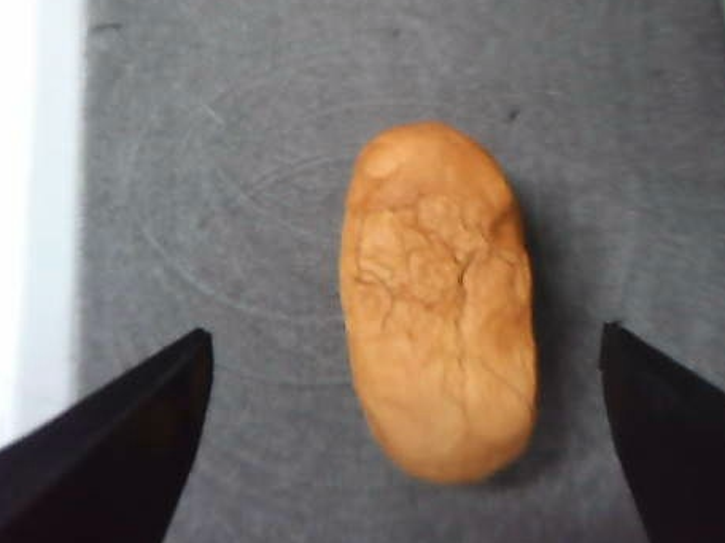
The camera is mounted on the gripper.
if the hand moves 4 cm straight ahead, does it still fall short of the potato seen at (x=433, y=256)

yes

